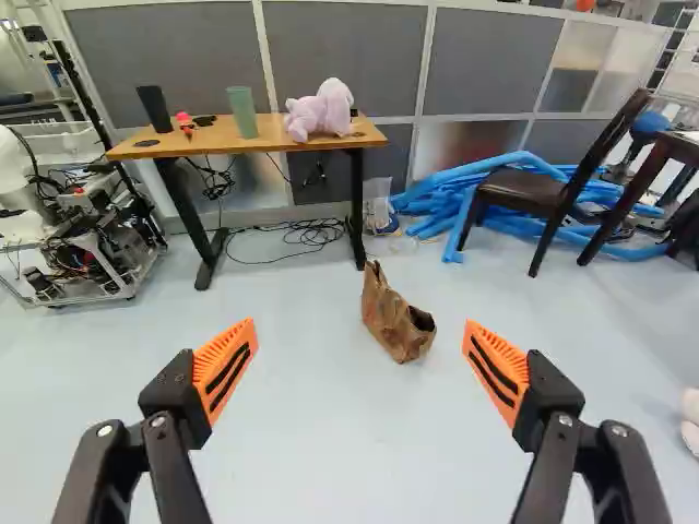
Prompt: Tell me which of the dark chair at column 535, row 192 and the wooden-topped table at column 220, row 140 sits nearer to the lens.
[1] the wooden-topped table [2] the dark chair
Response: 1

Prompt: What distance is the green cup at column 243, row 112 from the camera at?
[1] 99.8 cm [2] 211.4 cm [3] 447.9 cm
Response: 1

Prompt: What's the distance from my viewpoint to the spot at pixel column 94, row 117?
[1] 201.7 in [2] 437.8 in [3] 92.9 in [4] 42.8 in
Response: 4

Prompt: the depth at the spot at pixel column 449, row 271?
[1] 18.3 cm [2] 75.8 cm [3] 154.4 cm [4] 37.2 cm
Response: 3

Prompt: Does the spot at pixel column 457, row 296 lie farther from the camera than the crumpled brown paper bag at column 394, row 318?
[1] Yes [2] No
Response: 1

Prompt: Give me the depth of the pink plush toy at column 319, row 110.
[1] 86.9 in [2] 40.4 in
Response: 2

